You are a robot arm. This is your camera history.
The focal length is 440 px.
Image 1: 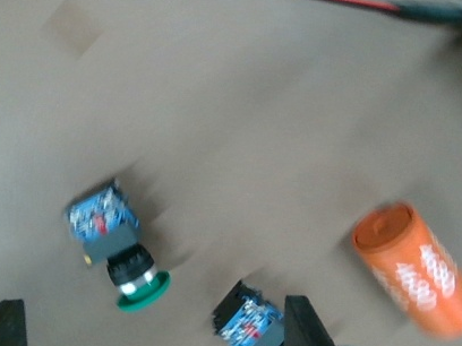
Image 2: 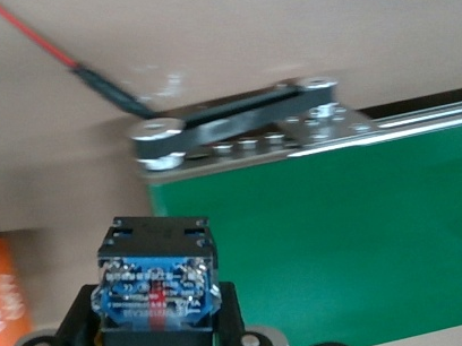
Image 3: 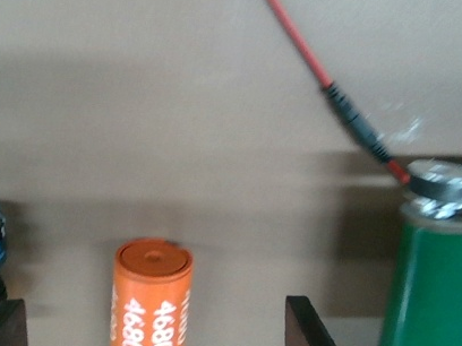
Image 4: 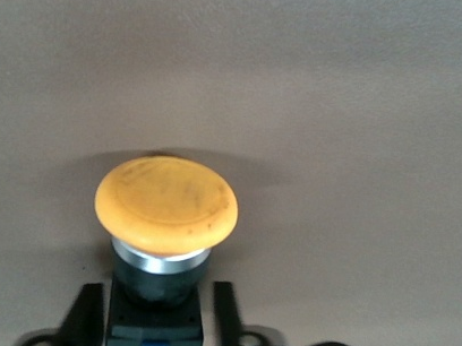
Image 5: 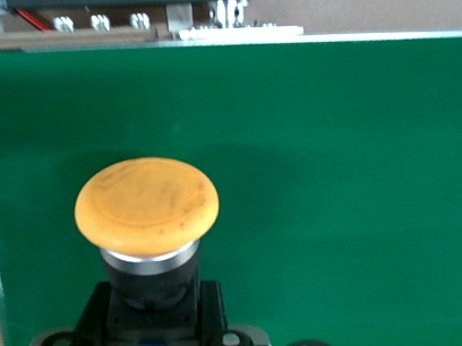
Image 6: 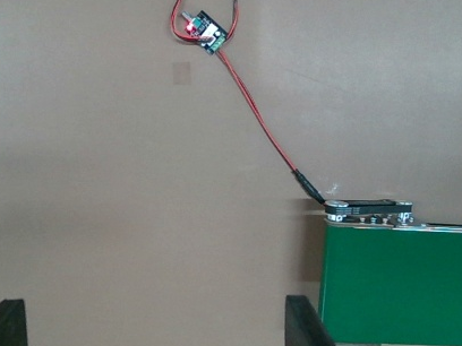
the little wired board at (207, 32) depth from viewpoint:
555 mm
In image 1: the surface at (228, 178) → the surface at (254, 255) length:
58 mm
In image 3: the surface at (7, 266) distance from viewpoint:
268 mm
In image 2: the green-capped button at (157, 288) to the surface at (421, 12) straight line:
262 mm
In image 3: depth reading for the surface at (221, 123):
256 mm
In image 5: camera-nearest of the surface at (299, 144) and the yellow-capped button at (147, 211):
the yellow-capped button at (147, 211)
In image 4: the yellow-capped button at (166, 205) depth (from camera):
116 mm
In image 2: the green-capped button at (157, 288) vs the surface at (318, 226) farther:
the surface at (318, 226)
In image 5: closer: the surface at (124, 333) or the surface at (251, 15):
the surface at (124, 333)
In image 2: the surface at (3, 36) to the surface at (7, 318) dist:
183 mm
